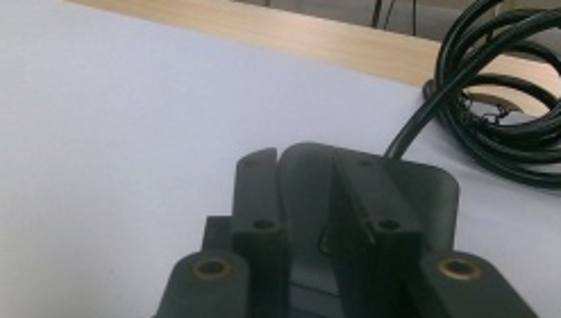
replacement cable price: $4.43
For this image, determine the depth of pixel (64, 71). Measure in mm. A rough figure will do.

Approximately 331 millimeters.

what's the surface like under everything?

it's a plain white or pale grey sheet on what looks like a light wood table.

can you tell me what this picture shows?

it's a close-up view of a dark gripper reaching around a black object with a cord, with a loop of black cable off to the upper right.

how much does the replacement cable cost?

$4.43

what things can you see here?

a dark gripper, a black plastic object between its jaws, and a coiled black cable.

Does the gap between the lens and the matt black plastic adapter block at (371, 264) exceed 160 millimeters? (yes/no)

No.

For this image, determine the depth of pixel (94, 146). Measure in mm. A rough figure will do.

Approximately 270 millimeters.

